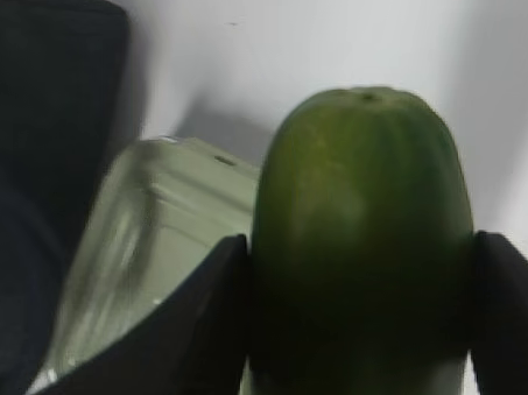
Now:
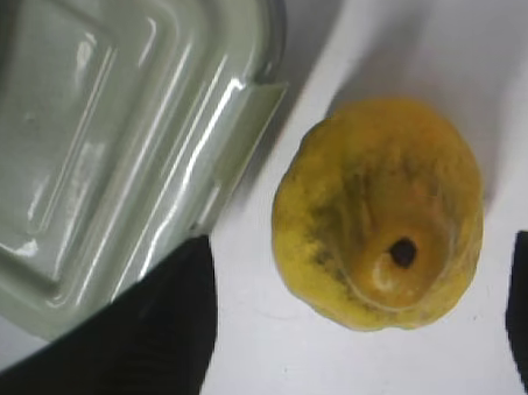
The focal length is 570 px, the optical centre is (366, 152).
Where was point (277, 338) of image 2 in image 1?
out of view
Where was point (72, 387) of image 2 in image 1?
on the gripper
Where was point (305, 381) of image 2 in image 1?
out of view
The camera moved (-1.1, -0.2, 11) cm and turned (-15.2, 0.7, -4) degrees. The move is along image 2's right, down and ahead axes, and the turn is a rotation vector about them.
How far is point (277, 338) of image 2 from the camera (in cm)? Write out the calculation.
In image 1: out of view, so can't triangulate
Depth ≈ 24.4 cm
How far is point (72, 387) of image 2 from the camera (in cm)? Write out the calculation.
In image 1: it moves with the camera, so can't triangulate
Depth ≈ 6.8 cm
